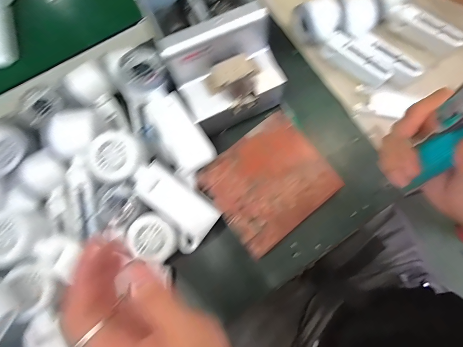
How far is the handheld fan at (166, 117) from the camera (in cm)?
39.0
